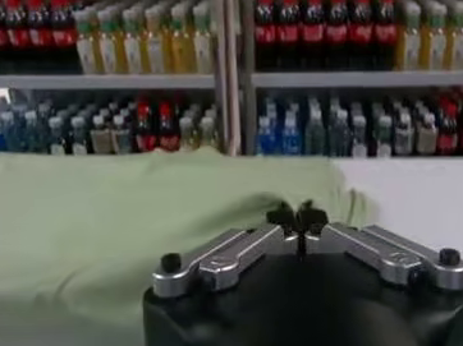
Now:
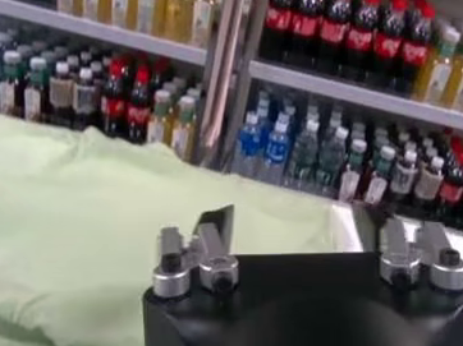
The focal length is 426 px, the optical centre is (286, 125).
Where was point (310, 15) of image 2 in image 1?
[291, 24]
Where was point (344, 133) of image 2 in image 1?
[345, 114]
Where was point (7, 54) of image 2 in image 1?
[50, 120]
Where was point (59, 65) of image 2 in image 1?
[95, 119]
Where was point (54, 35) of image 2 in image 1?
[80, 96]
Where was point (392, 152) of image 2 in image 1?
[389, 120]
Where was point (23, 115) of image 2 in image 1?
hidden
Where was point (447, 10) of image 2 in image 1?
out of view
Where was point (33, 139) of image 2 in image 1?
[122, 164]
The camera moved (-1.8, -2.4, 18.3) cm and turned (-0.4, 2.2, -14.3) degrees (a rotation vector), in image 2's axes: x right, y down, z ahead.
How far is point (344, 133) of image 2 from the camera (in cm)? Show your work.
Match in image 1: (345, 114)
Lens distortion: small
Without the rotation = (345, 114) rotated by (0.4, -2.2, 14.3) degrees = (330, 124)
Parallax in x = 330 - 344 = -14 px
Pixels from centre = 330 - 286 = 44 px
Depth = (focal length × move right - pixels from centre × move ahead) / parallax = (426 × (-1.8) - 44 × 18.3) / (-14) = (-766.8 - 805.2) / (-14) = -1572 / (-14) = 112.3 cm
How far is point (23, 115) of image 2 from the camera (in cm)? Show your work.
Match in image 1: hidden, so can't triangulate
Depth ≈ 118.8 cm
